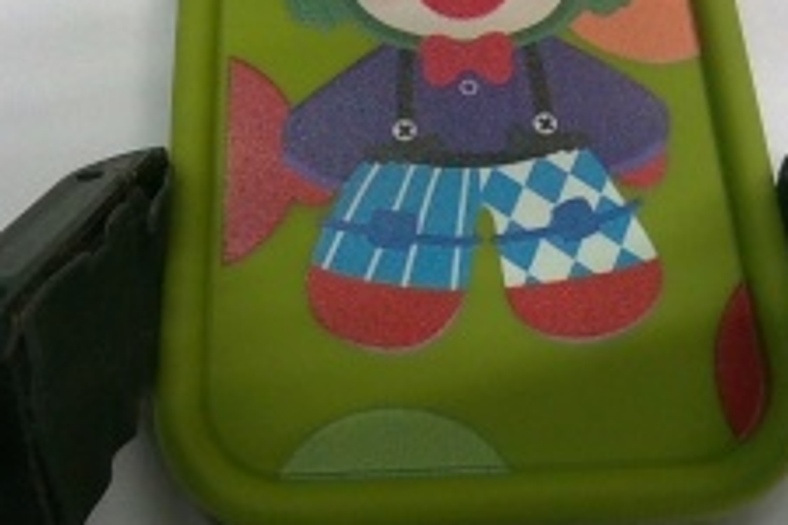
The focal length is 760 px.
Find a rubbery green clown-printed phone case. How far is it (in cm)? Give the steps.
Location: (485, 323)
Opposite edges: (173, 145), (761, 145)
Span in pixels = 761 - 173 = 588 px
Actual span ≈ 7.1 cm
Distance from the camera = focal length × actual span / span in pixels = 760 × 7.1 / 588 = 9.2 cm
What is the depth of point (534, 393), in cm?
8.3
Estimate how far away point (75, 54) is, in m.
0.113
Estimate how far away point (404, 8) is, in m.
0.097
